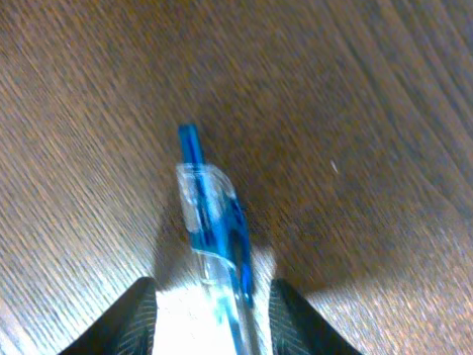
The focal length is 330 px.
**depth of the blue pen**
about 0.088 m

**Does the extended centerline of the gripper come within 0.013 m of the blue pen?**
no

